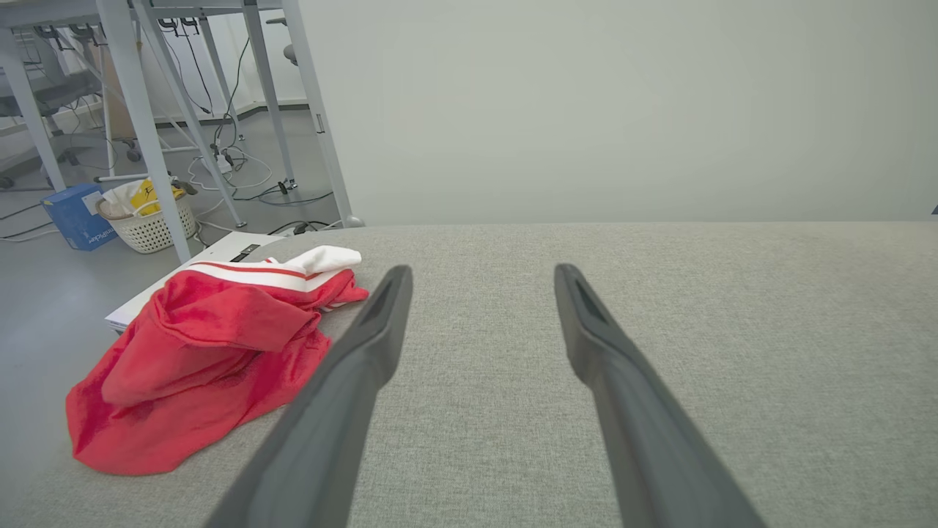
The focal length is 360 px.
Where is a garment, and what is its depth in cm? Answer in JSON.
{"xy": [204, 359], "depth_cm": 22.0}
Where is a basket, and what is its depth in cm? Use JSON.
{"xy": [146, 223], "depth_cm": 112.9}
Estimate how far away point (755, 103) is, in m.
0.551
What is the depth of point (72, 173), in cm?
189.7
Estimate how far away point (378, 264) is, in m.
0.401
